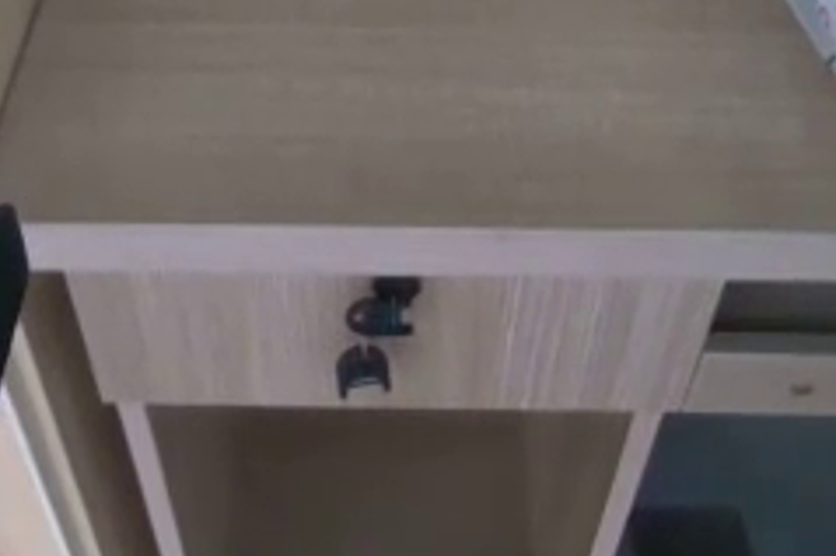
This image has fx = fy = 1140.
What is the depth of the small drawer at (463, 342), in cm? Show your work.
Actual size ~ 28.7 cm
Opposite edges: (85, 339), (700, 344)
Size in the image = sqrt((700 - 85)**2 + (344 - 339)**2) = 615 px
Depth = focal length * actual size / size in the image = 1140 * 28.7 / 615 = 53.2 cm
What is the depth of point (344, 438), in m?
1.059
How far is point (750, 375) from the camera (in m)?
0.550
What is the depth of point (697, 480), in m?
1.151
